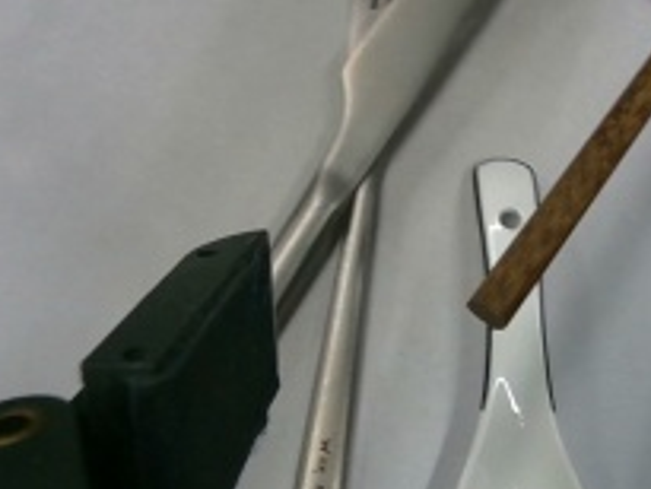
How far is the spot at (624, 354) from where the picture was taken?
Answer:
~17.9 centimeters
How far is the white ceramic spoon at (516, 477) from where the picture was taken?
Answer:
~16.5 centimeters
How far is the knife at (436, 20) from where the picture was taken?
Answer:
~18.7 centimeters
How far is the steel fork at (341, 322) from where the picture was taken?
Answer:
~18.2 centimeters
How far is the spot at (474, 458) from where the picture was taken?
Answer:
~16.7 centimeters
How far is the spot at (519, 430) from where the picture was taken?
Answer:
~16.7 centimeters
